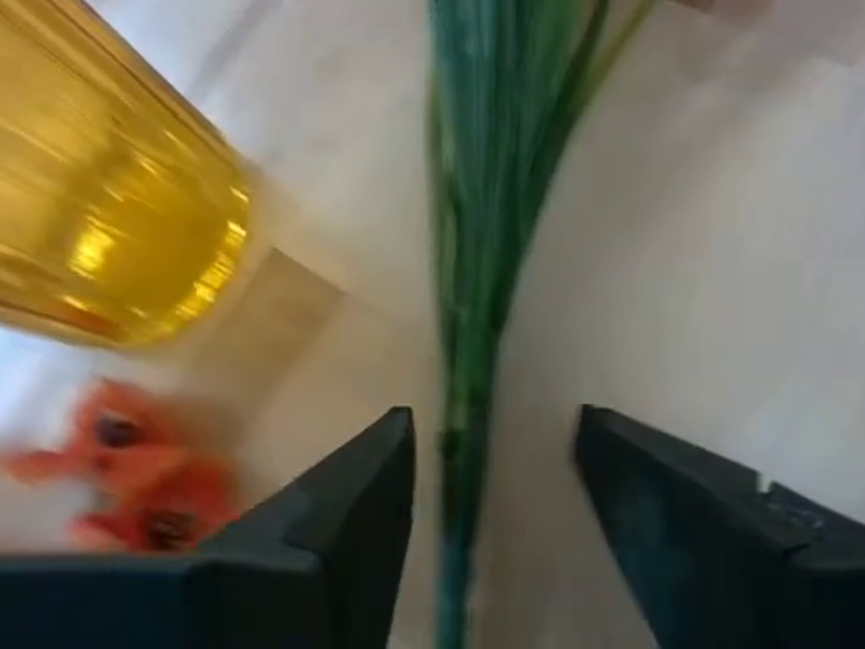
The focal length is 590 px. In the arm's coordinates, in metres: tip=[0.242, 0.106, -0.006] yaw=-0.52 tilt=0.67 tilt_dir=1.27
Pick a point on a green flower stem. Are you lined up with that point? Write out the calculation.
Green flower stem: pixel (485, 235)
Going straight down, the gripper lands at: (517, 435)
Error right in the image ≈ -0.003 m
Error up in the image ≈ 0.033 m
Image right, in the arm's axes = (cos(yaw), sin(yaw)) = (cos(-0.52), sin(-0.52)) = (0.868, -0.497)
Image up, in the arm's axes = (-sin(yaw), cos(yaw)) = (0.497, 0.868)
Move = error right × image right + error up × image up = -0.003 × (0.868, -0.497) + 0.033 × (0.497, 0.868) = (0.014, 0.030) m
Goal = tip + move = (0.242, 0.106) + (0.014, 0.030) = (0.256, 0.136) m
Length of the move = √(0.014² + 0.030²) = 0.033 m
Lined up (within 0.02 m)? 0.033 ≥ 0.02, so no
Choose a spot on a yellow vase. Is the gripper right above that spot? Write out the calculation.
Yellow vase: pixel (51, 199)
Going straight down, the gripper lands at: (517, 435)
Error right in the image ≈ -0.074 m
Error up in the image ≈ 0.036 m
Image right, in the arm's axes = (cos(yaw), sin(yaw)) = (cos(-0.52), sin(-0.52)) = (0.868, -0.497)
Image up, in the arm's axes = (-sin(yaw), cos(yaw)) = (0.497, 0.868)
Move = error right × image right + error up × image up = -0.074 × (0.868, -0.497) + 0.036 × (0.497, 0.868) = (-0.046, 0.068) m
Goal = tip + move = (0.242, 0.106) + (-0.046, 0.068) = (0.196, 0.174) m
Length of the move = √((-0.046)² + 0.068²) = 0.082 m
Lined up (within 0.02 m)? 0.082 ≥ 0.02, so no
